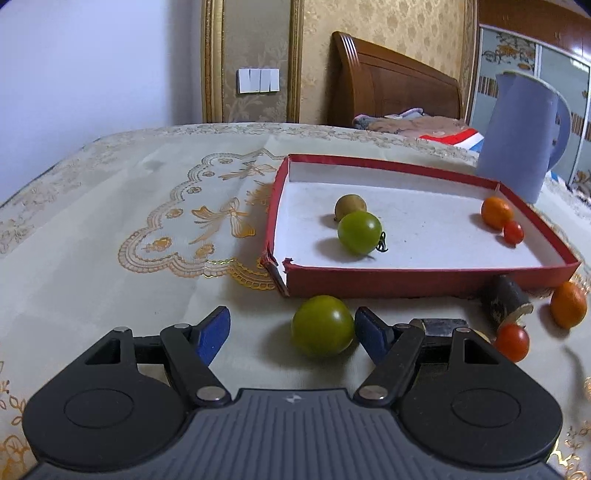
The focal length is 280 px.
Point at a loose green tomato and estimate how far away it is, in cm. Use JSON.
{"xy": [322, 326], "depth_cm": 13.2}
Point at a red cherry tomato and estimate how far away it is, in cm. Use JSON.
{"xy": [513, 232], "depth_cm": 23.5}
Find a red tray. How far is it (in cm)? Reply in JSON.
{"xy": [425, 283], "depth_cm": 16.6}
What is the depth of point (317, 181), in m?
0.321
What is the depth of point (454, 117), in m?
1.959
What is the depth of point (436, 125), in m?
1.273
